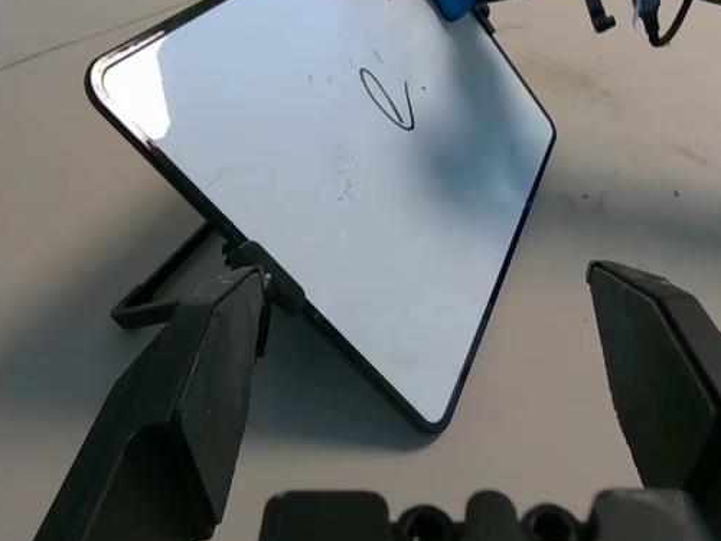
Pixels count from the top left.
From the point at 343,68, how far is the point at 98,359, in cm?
11.2 centimeters.
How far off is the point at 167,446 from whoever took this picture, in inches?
2.8 inches.
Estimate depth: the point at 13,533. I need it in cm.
13.5 centimeters.
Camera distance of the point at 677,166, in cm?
24.7 centimeters.
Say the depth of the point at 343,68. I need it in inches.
6.7 inches.
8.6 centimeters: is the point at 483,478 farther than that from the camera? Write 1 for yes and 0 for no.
1
